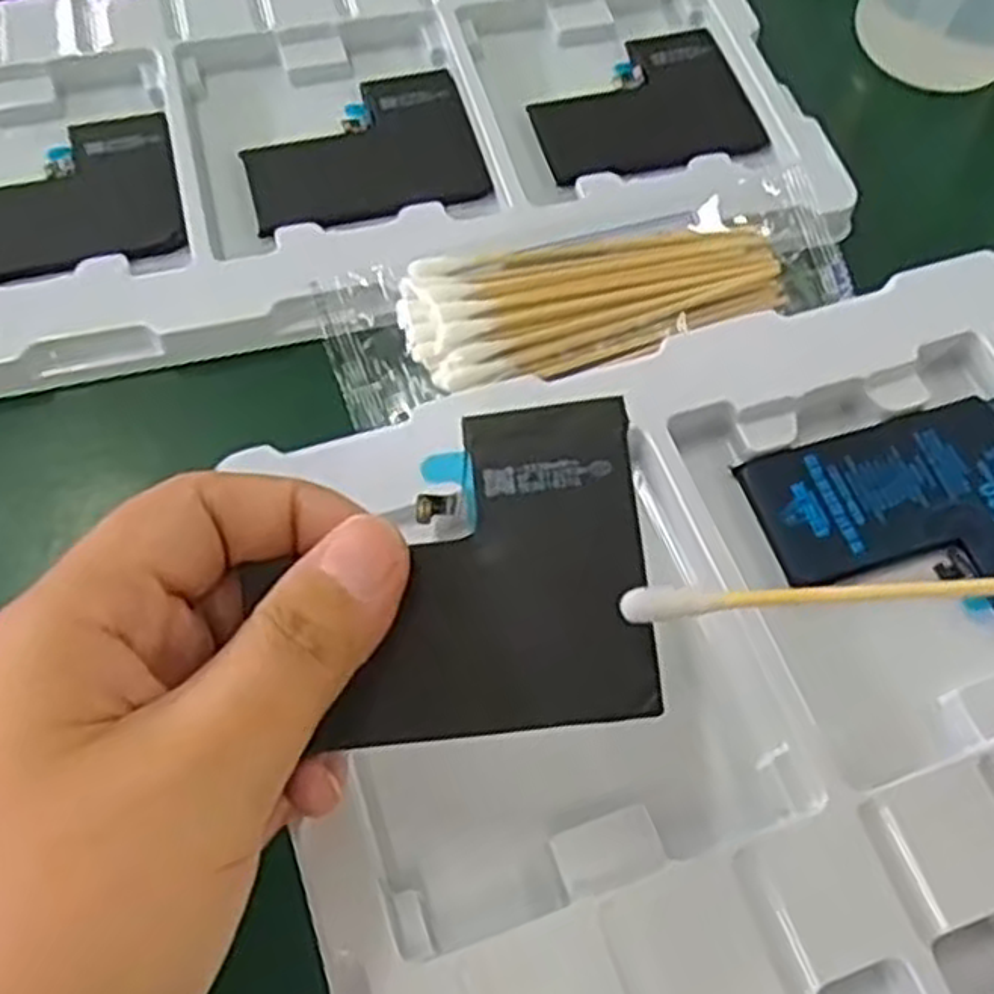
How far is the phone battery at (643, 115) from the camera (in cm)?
35.4
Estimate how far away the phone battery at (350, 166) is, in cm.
33.6
